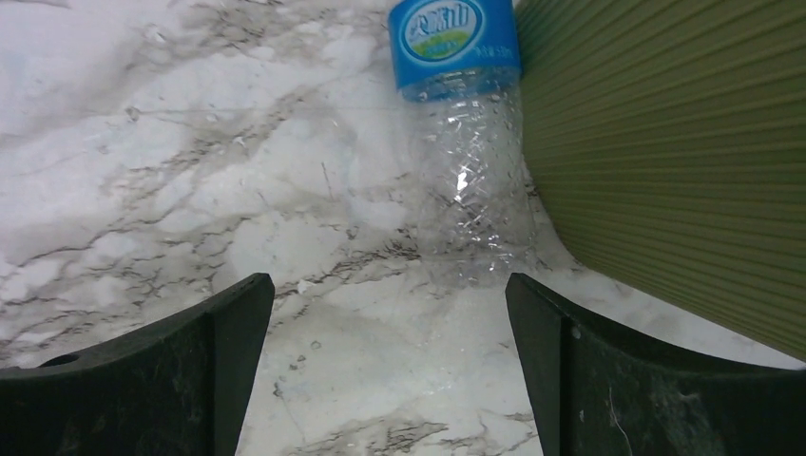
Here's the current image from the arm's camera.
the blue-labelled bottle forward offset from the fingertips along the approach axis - 0.113 m
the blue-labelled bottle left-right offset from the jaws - 0.031 m to the right
